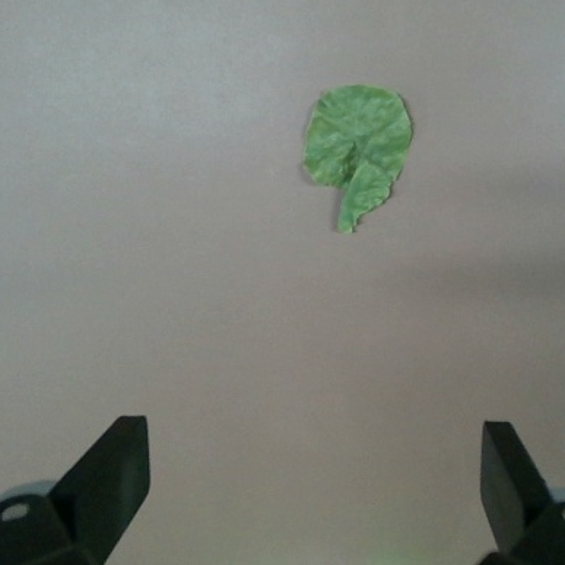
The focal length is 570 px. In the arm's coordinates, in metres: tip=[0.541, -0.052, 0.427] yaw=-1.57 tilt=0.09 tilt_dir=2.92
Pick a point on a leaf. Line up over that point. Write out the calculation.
Leaf: at (358, 135)
Going straight down, the gripper lands at: (350, 225)
Offset right in the image ~ 0.009 m
Offset up in the image ~ 0.091 m
Image right, in the arm's axes = (cos(yaw), sin(yaw)) = (cos(-1.57), sin(-1.57)) = (0.001, -1.000)
Image up, in the arm's axes = (-sin(yaw), cos(yaw)) = (1.000, 0.001)
Move = offset right * image right + offset up * image up = 0.009 * (0.001, -1.000) + 0.091 * (1.000, 0.001) = (0.091, -0.009) m
Target = tip + move = (0.541, -0.052) + (0.091, -0.009) = (0.632, -0.061) m
Distance to move = sqrt(0.091**2 + (-0.009)**2) = 0.091 m
Lined up before the move (within 0.02 m)? 0.091 >= 0.02, so no
